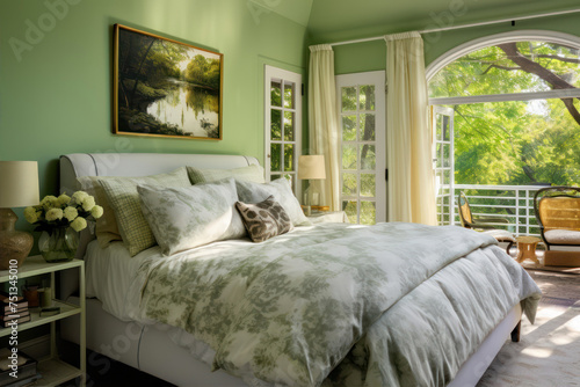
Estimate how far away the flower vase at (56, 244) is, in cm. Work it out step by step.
Opposite edges: (38, 244), (78, 244)
Actual size: about 21.7 cm
Apparent size = 78 - 38 = 40 px
Focal length: about 460 px
Distance = focal length * actual size / apparent size = 460 * 21.7 / 40 = 249.6 cm
